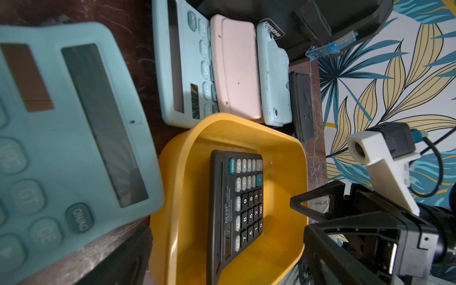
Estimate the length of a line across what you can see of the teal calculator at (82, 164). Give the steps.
Actual size ~ 12.5 cm
Edge pixels: (82, 23), (82, 246)
Apparent size = 246 - 23 = 223 px
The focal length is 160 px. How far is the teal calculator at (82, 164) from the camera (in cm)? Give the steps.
Distance = focal length * actual size / apparent size = 160 * 12.5 / 223 = 9.0 cm
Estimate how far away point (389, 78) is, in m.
0.542
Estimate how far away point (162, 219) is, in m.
0.113
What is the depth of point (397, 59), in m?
0.525
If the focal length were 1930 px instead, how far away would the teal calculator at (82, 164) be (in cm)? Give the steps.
Distance = focal length * actual size / apparent size = 1930 * 12.5 / 223 = 108.2 cm
